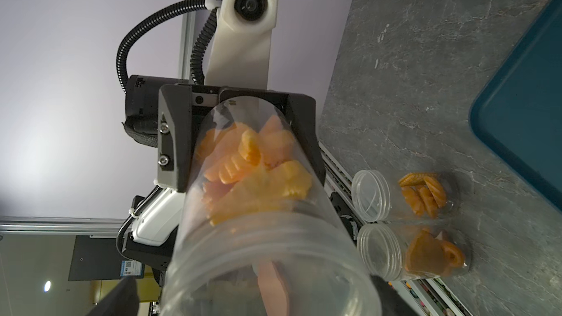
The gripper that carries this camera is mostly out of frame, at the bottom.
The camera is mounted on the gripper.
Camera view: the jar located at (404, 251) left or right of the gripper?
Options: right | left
right
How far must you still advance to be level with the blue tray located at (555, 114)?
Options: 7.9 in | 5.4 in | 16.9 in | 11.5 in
7.9 in
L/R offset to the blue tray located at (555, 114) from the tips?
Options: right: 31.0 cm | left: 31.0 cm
right: 31.0 cm
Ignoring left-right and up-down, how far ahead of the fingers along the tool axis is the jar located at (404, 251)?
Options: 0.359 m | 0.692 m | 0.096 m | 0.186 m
0.186 m
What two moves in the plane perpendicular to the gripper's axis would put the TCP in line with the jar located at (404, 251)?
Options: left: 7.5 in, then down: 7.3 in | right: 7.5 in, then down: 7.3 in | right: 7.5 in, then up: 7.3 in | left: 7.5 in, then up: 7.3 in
right: 7.5 in, then down: 7.3 in
